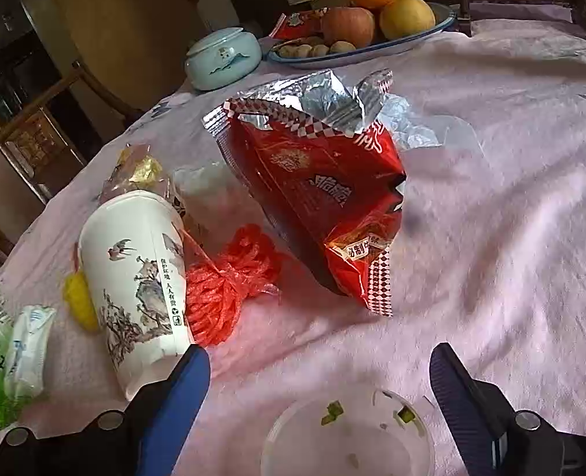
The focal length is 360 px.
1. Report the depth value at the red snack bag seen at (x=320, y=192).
0.145 metres
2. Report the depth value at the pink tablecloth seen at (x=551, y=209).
0.157 metres
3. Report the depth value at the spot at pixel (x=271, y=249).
0.176 metres
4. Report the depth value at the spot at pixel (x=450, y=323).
0.140 metres
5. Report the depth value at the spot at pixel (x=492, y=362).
0.121 metres
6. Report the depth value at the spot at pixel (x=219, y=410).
0.151 metres
